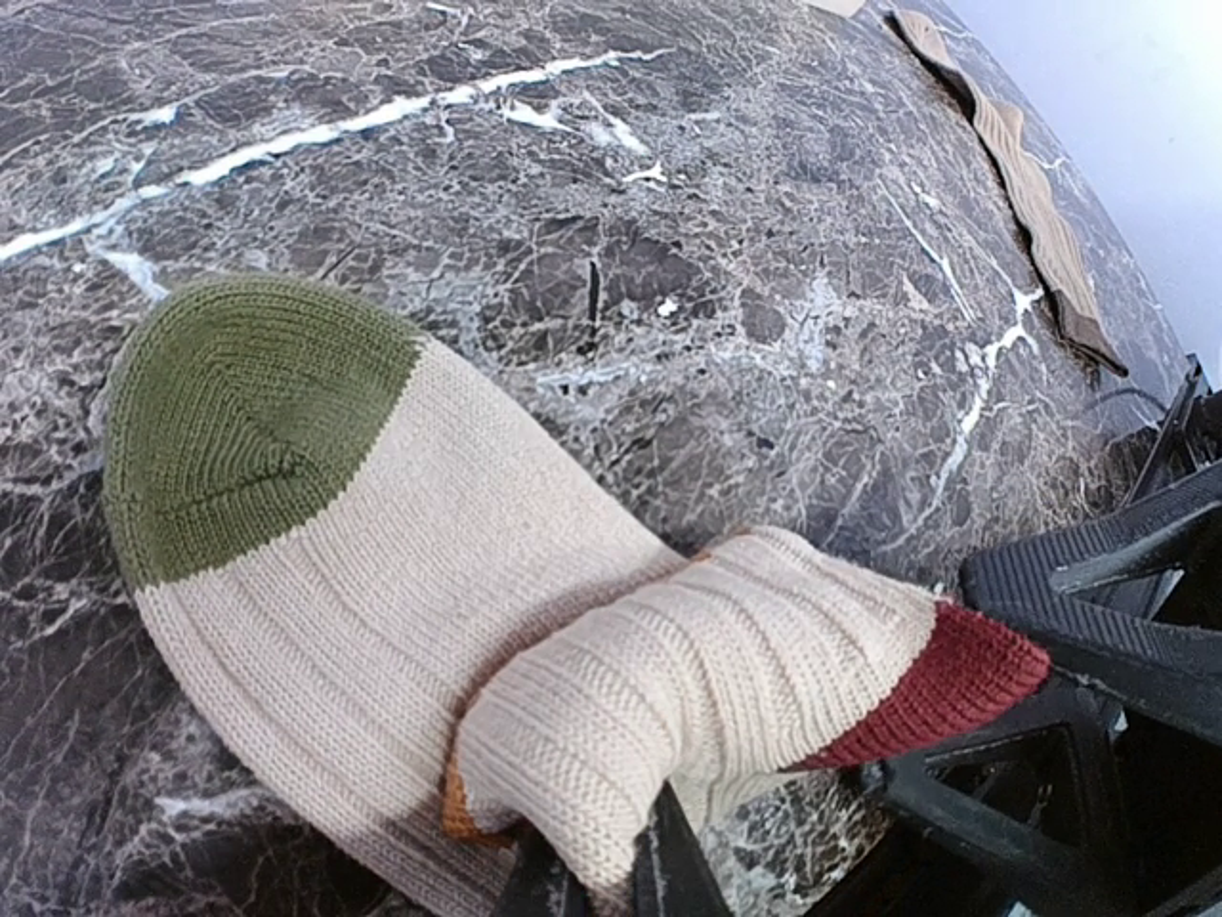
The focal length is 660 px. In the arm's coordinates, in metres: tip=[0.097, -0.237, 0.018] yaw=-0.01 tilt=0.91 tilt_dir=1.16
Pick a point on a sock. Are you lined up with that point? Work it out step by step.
Sock: at (774, 658)
Where the gripper would land if lowered straight down: (575, 800)
Error right in the image ≈ 0.012 m
Error up in the image ≈ 0.022 m
Image right, in the arm's axes = (cos(yaw), sin(yaw)) = (cos(-0.01), sin(-0.01)) = (1.000, -0.010)
Image up, in the arm's axes = (-sin(yaw), cos(yaw)) = (0.010, 1.000)
Move = error right × image right + error up × image up = 0.012 × (1.000, -0.010) + 0.022 × (0.010, 1.000) = (0.012, 0.022) m
Target = tip + move = (0.097, -0.237) + (0.012, 0.022) = (0.109, -0.215) m
Length of the move = √(0.012² + 0.022²) = 0.025 m
Lined up (within 0.02 m)? 0.025 ≥ 0.02, so no
